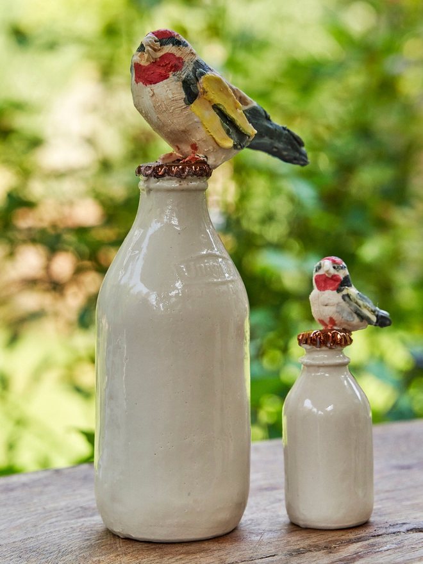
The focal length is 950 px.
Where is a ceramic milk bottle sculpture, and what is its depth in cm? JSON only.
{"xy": [172, 370], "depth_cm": 50.4}
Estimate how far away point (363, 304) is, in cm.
53.5
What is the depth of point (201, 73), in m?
0.520
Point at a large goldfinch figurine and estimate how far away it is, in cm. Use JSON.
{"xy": [201, 106], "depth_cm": 52.2}
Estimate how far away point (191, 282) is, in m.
0.509
